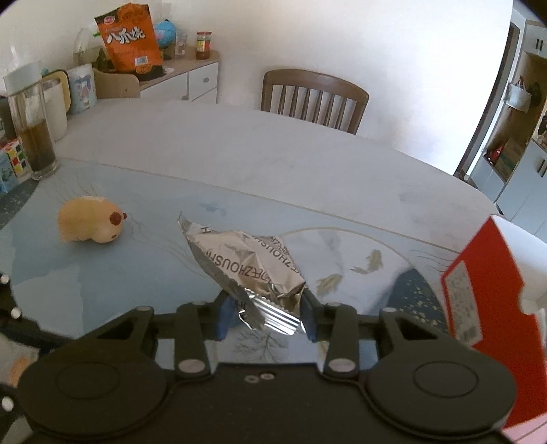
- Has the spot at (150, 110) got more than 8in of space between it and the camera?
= yep
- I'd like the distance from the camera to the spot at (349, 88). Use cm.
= 90
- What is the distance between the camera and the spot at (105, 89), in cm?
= 54
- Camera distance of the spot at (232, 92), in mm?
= 1092
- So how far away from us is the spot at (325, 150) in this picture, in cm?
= 44
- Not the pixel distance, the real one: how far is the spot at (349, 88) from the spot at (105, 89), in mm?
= 910
